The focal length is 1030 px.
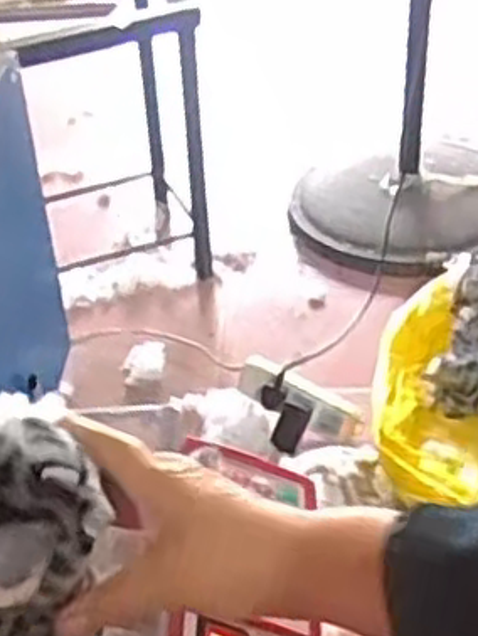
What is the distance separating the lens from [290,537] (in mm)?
467

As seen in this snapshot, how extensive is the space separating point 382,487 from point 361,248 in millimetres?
598

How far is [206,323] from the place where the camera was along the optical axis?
5.350 feet

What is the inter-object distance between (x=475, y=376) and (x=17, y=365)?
599mm

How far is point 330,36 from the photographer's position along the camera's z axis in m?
2.166

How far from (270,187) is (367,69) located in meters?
0.421

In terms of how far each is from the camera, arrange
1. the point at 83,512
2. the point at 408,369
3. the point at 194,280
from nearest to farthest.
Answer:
the point at 83,512
the point at 408,369
the point at 194,280

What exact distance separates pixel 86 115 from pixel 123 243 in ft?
1.821

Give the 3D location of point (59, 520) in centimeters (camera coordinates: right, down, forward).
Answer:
(-8.0, 9.0, 46.2)

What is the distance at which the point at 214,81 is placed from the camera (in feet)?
7.697

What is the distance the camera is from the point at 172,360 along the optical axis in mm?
1555

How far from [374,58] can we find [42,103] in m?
0.728

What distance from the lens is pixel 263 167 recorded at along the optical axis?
8.140 ft

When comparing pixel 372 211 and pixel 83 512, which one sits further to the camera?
pixel 372 211

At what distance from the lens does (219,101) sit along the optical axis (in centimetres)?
238.6

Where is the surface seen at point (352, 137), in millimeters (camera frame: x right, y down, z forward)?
(263, -420, 2375)

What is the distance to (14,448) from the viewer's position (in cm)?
46.5

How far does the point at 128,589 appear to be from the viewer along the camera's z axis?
465 mm

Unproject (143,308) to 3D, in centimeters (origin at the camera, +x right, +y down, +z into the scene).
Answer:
(-15.1, -1.5, 162.5)

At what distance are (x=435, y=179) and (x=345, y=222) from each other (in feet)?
0.566

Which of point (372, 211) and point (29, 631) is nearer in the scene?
point (29, 631)

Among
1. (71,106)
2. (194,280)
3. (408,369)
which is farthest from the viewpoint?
(71,106)

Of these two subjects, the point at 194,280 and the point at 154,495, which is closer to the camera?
the point at 154,495
